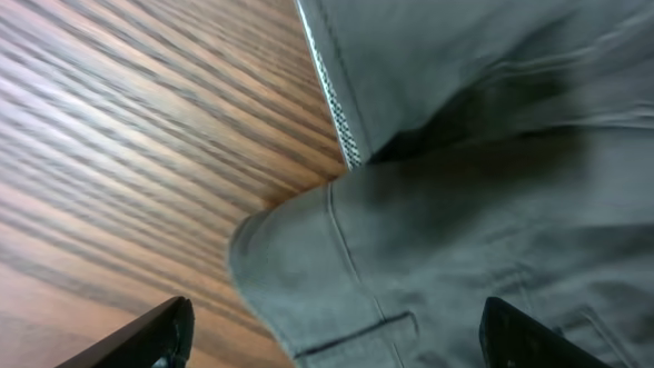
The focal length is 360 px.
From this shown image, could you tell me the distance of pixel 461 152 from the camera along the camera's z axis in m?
0.128

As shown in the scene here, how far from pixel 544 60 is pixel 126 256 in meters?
0.168

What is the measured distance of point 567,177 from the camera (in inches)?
5.18

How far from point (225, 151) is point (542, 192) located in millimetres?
118

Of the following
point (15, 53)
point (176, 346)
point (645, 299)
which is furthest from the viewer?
point (645, 299)

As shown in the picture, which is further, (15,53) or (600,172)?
(600,172)

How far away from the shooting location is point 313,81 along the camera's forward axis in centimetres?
11.5

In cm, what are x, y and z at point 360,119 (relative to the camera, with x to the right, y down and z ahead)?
(1.1, -2.1, 12.0)

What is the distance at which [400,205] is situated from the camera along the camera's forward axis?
0.448 ft

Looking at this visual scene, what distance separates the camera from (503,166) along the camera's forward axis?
13.0cm

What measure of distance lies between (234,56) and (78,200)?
0.080 metres

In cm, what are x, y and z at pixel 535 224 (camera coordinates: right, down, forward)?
(8.4, 1.6, 14.2)

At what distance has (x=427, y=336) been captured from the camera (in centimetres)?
17.6

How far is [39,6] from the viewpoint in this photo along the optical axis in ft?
0.337

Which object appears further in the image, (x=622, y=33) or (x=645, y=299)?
(x=645, y=299)

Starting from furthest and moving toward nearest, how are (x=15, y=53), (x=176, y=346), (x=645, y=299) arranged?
(x=645, y=299)
(x=15, y=53)
(x=176, y=346)

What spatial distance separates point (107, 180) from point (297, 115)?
0.072 meters

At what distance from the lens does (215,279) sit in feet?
0.504

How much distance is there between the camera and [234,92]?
0.116m

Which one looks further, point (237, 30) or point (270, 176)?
point (270, 176)

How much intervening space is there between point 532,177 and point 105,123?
0.150 metres

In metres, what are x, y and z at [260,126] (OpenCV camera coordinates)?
(-0.022, -0.019, 0.121)

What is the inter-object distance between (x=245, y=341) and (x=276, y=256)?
5.9 cm
